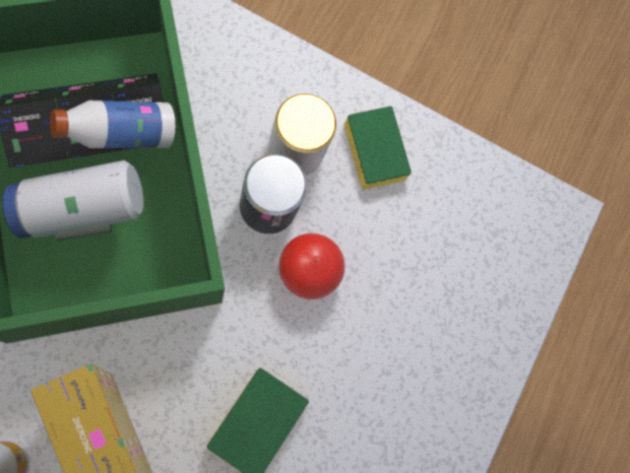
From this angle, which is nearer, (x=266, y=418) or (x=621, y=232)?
(x=266, y=418)

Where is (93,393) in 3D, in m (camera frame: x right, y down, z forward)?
(-0.213, 0.150, 0.801)

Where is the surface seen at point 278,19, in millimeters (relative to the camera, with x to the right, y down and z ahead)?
(-85, -498, 1920)

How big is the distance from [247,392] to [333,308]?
6.03 inches

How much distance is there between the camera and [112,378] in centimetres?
98.4

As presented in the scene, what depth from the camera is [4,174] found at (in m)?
1.03

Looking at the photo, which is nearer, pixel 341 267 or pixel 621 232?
pixel 341 267

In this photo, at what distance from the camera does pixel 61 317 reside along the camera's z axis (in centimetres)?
89.3

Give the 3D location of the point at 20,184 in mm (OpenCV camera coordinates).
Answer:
(-333, -58, 943)

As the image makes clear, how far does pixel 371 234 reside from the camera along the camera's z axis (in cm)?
108.5

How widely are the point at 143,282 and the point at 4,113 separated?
0.26m

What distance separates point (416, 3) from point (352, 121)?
3.291 ft

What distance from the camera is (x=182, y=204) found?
3.465ft

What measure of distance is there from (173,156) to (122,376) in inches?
11.14

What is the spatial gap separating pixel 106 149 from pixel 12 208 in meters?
0.13

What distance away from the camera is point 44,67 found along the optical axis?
106.9 centimetres

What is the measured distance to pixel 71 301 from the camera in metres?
1.01

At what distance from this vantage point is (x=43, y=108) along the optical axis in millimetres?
964

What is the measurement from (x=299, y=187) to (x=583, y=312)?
1.11 metres

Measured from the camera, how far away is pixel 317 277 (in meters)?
0.99
